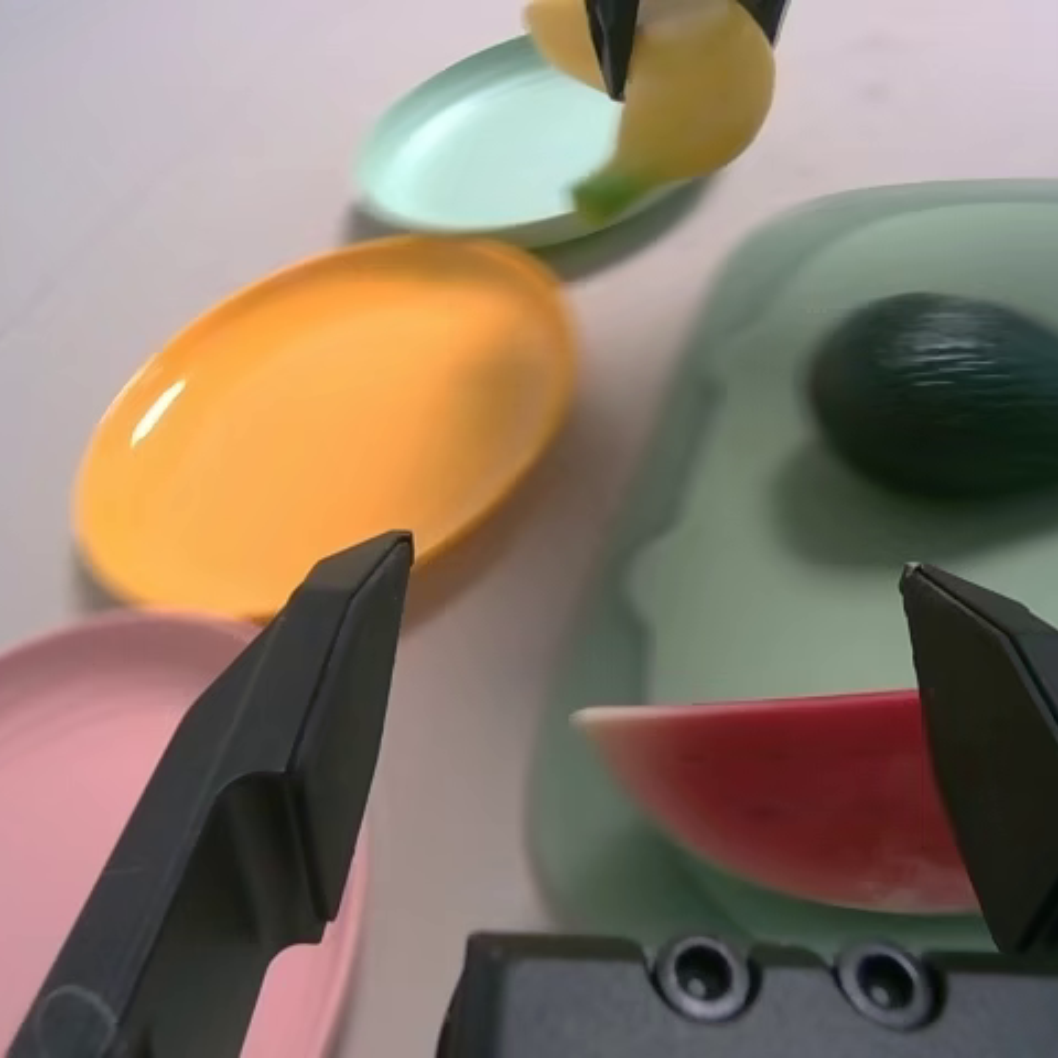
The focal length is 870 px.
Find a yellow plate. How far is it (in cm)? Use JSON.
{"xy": [373, 391], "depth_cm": 34.5}
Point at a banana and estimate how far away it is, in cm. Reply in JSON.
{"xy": [702, 60], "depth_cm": 25.0}
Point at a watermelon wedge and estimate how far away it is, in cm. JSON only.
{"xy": [810, 794], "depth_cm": 15.5}
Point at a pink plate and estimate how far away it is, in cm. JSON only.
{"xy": [16, 772], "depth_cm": 26.8}
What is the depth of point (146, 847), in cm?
7.0
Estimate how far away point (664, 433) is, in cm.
30.5
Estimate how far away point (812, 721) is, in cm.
14.9
